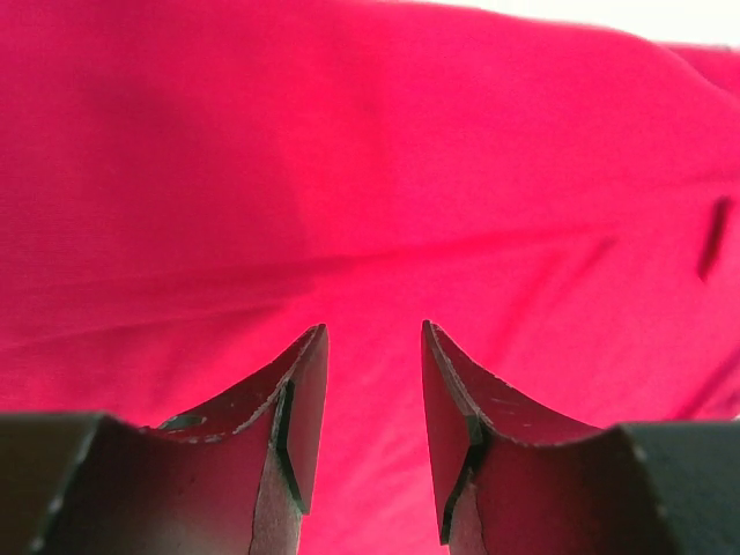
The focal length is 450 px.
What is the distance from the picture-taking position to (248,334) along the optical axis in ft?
0.542

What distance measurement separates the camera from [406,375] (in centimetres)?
21.4

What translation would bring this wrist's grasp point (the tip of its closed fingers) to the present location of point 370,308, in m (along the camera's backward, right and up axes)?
(-0.039, -0.001, 0.007)

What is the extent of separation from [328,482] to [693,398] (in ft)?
1.154

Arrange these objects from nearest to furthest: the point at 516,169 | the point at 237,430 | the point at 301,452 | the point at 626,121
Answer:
the point at 237,430 < the point at 301,452 < the point at 516,169 < the point at 626,121

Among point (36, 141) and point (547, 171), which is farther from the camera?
point (547, 171)

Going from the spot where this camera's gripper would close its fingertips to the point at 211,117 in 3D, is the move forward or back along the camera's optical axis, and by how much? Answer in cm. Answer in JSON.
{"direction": "back", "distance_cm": 1.8}

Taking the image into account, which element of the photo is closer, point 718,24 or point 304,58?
point 304,58

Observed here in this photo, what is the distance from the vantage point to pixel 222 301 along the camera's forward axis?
154 millimetres

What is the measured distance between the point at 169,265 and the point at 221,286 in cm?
1.8

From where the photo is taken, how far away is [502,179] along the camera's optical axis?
0.635ft

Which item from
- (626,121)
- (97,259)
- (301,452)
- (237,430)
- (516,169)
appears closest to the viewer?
(237,430)

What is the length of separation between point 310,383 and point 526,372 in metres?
0.184

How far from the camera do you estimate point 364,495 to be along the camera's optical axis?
0.232 meters

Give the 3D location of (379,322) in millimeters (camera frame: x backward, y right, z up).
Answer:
(-194, 1, -18)

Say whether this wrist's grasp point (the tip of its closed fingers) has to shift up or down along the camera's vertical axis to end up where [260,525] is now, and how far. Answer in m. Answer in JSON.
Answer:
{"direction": "down", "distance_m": 0.019}

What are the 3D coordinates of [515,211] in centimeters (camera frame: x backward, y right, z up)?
(-20.5, 6.3, 3.1)

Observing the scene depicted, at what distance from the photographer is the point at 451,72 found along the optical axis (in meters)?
0.163

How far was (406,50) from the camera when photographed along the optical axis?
153 mm

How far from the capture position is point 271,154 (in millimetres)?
143

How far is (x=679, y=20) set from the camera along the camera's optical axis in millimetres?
215

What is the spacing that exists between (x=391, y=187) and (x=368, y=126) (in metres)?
0.025

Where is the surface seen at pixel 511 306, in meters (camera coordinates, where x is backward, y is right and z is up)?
(-0.231, 0.069, -0.014)

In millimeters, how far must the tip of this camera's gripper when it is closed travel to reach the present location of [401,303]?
49

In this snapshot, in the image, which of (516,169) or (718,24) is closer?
(516,169)

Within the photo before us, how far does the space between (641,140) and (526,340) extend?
117 millimetres

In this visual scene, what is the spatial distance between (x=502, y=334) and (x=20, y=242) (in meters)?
0.202
